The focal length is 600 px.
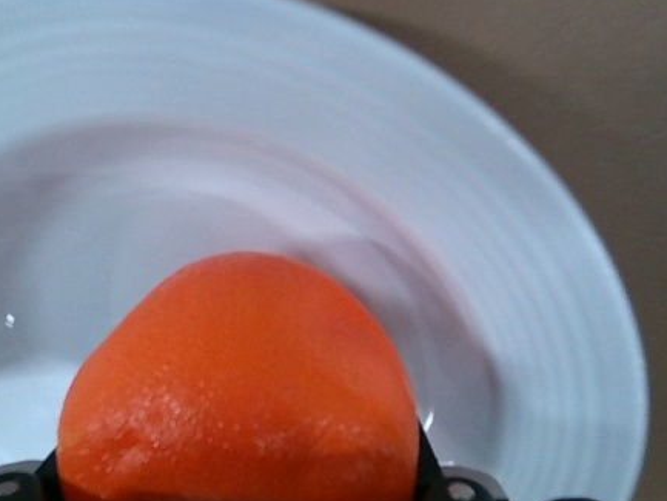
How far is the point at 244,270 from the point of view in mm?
126

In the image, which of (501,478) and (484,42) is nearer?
(484,42)

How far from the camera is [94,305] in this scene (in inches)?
6.75

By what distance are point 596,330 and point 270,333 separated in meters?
0.07

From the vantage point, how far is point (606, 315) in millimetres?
129

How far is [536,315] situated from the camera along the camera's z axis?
135 millimetres

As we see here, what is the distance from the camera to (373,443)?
4.22 inches

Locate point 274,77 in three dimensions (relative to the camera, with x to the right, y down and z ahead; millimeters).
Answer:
(-11, -33, 113)

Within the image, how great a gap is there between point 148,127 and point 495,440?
0.11m

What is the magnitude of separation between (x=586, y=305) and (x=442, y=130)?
0.05 meters

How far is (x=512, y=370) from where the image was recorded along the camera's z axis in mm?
144

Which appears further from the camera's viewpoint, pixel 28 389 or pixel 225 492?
pixel 28 389

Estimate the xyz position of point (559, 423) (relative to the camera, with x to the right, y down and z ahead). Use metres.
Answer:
(0.052, 0.040, 0.144)

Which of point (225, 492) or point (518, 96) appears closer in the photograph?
point (225, 492)

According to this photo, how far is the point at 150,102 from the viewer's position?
0.388ft

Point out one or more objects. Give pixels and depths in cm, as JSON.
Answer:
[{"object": "plate", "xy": [518, 262], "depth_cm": 12.9}]

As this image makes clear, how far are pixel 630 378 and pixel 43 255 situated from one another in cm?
15.0

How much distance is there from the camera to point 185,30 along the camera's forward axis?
0.353ft
